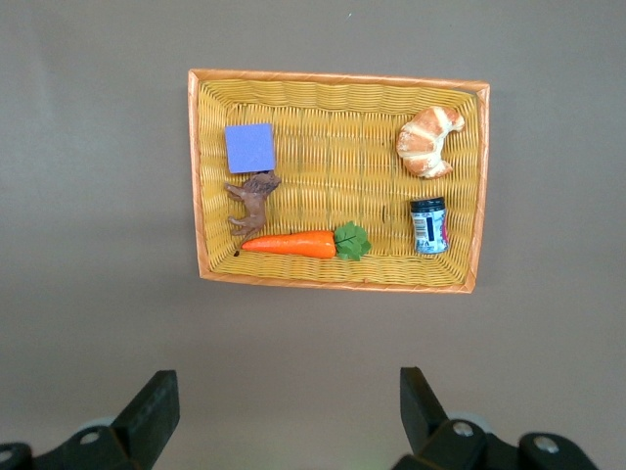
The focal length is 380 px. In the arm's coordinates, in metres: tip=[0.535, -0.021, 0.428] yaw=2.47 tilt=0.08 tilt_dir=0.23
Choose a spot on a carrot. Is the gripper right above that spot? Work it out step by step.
Carrot: at (314, 244)
Going straight down, the gripper lands at: (318, 227)
Error right in the picture ≈ -0.005 m
Error up in the picture ≈ -0.021 m
Picture right, in the arm's axes = (cos(yaw), sin(yaw)) = (cos(2.47), sin(2.47)) = (-0.783, 0.622)
Picture up, in the arm's axes = (-sin(yaw), cos(yaw)) = (-0.622, -0.783)
Move = error right · picture right + error up · picture up = -0.005 · (-0.783, 0.622) + (-0.021) · (-0.622, -0.783) = (0.017, 0.013) m
Goal = tip + move = (0.535, -0.021) + (0.017, 0.013) = (0.552, -0.008) m
Distance to move = √(0.017² + 0.013²) = 0.021 m
Lined up (within 0.02 m)? 0.021 ≥ 0.02, so no
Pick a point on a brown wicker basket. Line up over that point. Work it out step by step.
Brown wicker basket: at (335, 122)
Going straight down, the gripper lands at: (318, 227)
Error right in the picture ≈ 0.028 m
Error up in the picture ≈ 0.153 m
Picture right, in the arm's axes = (cos(yaw), sin(yaw)) = (cos(2.47), sin(2.47)) = (-0.783, 0.622)
Picture up, in the arm's axes = (-sin(yaw), cos(yaw)) = (-0.622, -0.783)
Move = error right · picture right + error up · picture up = 0.028 · (-0.783, 0.622) + 0.153 · (-0.622, -0.783) = (-0.117, -0.102) m
Goal = tip + move = (0.535, -0.021) + (-0.117, -0.102) = (0.418, -0.123) m
Distance to move = √((-0.117)² + (-0.102)²) = 0.155 m
Lined up before moving (within 0.02 m)? 0.155 ≥ 0.02, so no
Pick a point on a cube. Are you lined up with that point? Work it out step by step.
Cube: at (250, 141)
Going straight down, the gripper lands at: (318, 227)
Error right in the picture ≈ -0.085 m
Error up in the picture ≈ 0.125 m
Picture right, in the arm's axes = (cos(yaw), sin(yaw)) = (cos(2.47), sin(2.47)) = (-0.783, 0.622)
Picture up, in the arm's axes = (-sin(yaw), cos(yaw)) = (-0.622, -0.783)
Move = error right · picture right + error up · picture up = -0.085 · (-0.783, 0.622) + 0.125 · (-0.622, -0.783) = (-0.011, -0.151) m
Goal = tip + move = (0.535, -0.021) + (-0.011, -0.151) = (0.524, -0.172) m
Distance to move = √((-0.011)² + (-0.151)²) = 0.151 m
Lined up (within 0.02 m)? 0.151 ≥ 0.02, so no
